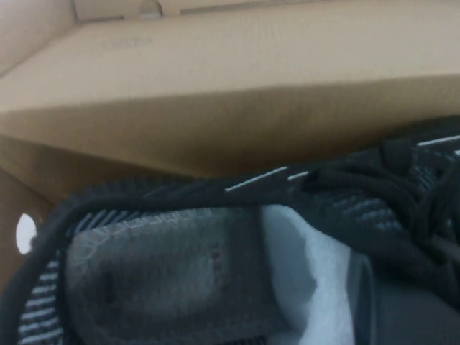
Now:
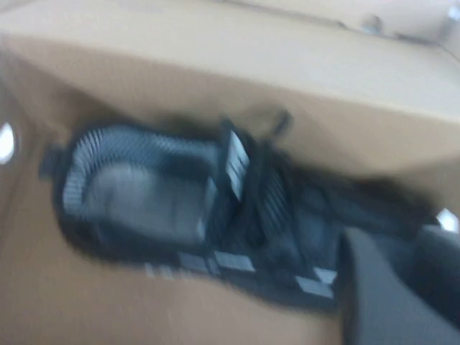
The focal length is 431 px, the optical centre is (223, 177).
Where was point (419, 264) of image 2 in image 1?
on the gripper
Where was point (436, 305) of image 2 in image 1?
on the gripper
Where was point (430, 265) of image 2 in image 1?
on the gripper
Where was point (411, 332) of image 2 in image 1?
on the gripper
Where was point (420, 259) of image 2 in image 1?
on the gripper
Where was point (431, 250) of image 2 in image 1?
on the gripper
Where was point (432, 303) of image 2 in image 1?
on the gripper
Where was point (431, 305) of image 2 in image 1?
on the gripper
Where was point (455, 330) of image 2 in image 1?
on the gripper
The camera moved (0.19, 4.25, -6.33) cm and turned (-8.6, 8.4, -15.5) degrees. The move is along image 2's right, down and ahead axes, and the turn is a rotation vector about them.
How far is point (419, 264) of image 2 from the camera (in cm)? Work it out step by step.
Same point in image 1: it moves with the camera, so can't triangulate
Depth by eye ≈ 9.7 cm
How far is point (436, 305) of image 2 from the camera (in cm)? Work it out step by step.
Same point in image 1: it moves with the camera, so can't triangulate
Depth by eye ≈ 8.0 cm
